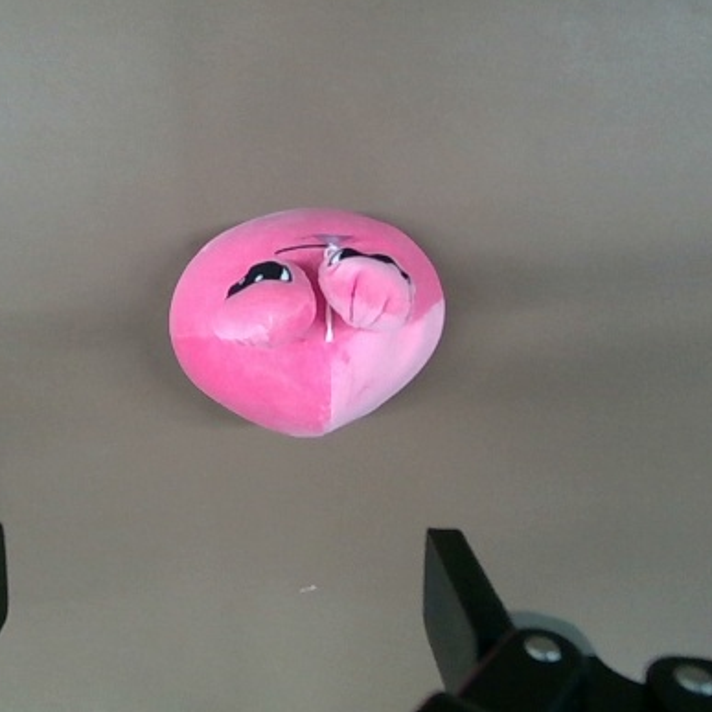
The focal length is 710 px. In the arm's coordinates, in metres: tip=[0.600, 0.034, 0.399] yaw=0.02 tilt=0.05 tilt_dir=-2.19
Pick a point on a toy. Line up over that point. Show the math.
Toy: pixel (308, 313)
Spot straight below the gripper: (258, 332)
Gap right in the image ≈ 0.027 m
Gap up in the image ≈ 0.009 m
Image right, in the arm's axes = (cos(yaw), sin(yaw)) = (cos(0.02), sin(0.02)) = (1.000, 0.020)
Image up, in the arm's axes = (-sin(yaw), cos(yaw)) = (-0.020, 1.000)
Move = gap right × image right + gap up × image up = 0.027 × (1.000, 0.020) + 0.009 × (-0.020, 1.000) = (0.027, 0.010) m
New position = tip + move = (0.600, 0.034) + (0.027, 0.010) = (0.627, 0.044) m
Distance to move = √(0.027² + 0.010²) = 0.029 m
Lined up before the move (within 0.02 m)? 0.029 ≥ 0.02, so no
